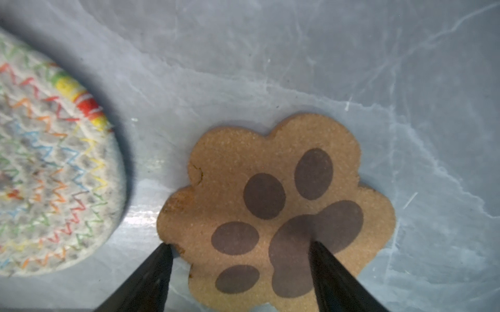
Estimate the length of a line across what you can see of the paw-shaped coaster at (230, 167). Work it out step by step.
Actual size ≈ 9.9 cm
Edges: (188, 263), (358, 167)
Size in the image = √((358 − 188)² + (263 − 167)²) = 195 px
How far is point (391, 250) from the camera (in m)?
0.113
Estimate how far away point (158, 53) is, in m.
0.071
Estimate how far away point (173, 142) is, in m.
0.081
